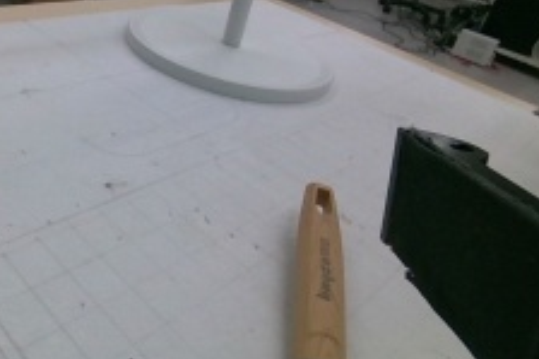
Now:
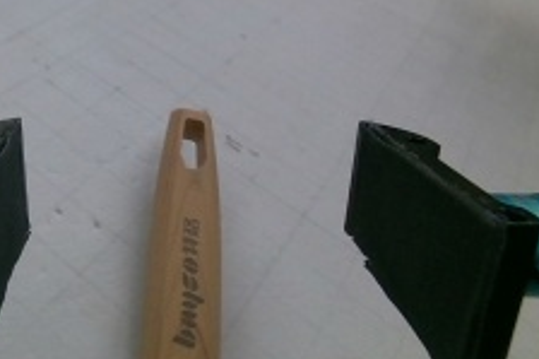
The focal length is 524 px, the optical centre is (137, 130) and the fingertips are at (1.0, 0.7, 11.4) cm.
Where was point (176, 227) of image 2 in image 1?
[315, 241]
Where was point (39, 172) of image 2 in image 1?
[217, 213]
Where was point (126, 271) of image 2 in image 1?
[277, 274]
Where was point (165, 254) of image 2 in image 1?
[308, 255]
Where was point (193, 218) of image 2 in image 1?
[326, 238]
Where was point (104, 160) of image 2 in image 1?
[259, 213]
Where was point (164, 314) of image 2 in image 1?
[310, 283]
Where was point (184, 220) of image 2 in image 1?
[320, 238]
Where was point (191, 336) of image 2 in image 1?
[328, 296]
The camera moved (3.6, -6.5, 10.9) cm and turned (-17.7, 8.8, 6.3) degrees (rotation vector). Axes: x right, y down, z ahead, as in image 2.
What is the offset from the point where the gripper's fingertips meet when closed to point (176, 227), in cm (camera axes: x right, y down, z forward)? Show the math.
Same point in image 1: (315, 241)
Lens distortion: small
Corrected for the turn = (315, 241) rotated by (17.7, -8.8, -6.3) degrees = (229, 61)
Parallax in y = 61 - 227 = -166 px
Pixels from centre = 61 - 130 = -69 px
Depth = (focal length × move down - pixels from centre × move ahead) / parallax = (524 × (-6.5) - (-69) × 10.9) / (-166) = (-3406 - (-752.1)) / (-166) = -2653.9 / (-166) = 16.0 cm
Right of the camera = (x - centre x) × depth / focal length = (176 - 137) × 16.0 / 524 = 1.2 cm
Down from the camera = (y - centre y) × depth / focal length = (227 - 130) × 16.0 / 524 = 3.0 cm
From the fingertips = (right, down, depth) - fingertips = (1.2, 3.0, 16.0) - (1.0, 0.7, 11.4) = (0.2, 2.3, 4.6) cm
Is that point where the fingertips would close? no
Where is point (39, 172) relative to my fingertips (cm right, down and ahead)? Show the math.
Same point in image 1: (217, 213)
Lens distortion: small
Corrected for the turn = (217, 213) rotated by (17.7, -8.8, -6.3) degrees = (135, 45)
Parallax in y = 45 - 172 = -127 px
Pixels from centre = 45 - 130 = -85 px
Depth = (focal length × move down - pixels from centre × move ahead) / parallax = (524 × (-6.5) - (-85) × 10.9) / (-127) = (-3406 - (-926.5)) / (-127) = -2479.5 / (-127) = 19.5 cm
Right of the camera = (x - centre x) × depth / focal length = (39 - 137) × 19.5 / 524 = -3.6 cm
Down from the camera = (y - centre y) × depth / focal length = (172 - 130) × 19.5 / 524 = 1.6 cm
From the fingertips = (right, down, depth) - fingertips = (-3.6, 1.6, 19.5) - (1.0, 0.7, 11.4) = (-4.6, 0.9, 8.1) cm
Is that point where the fingertips would close? no
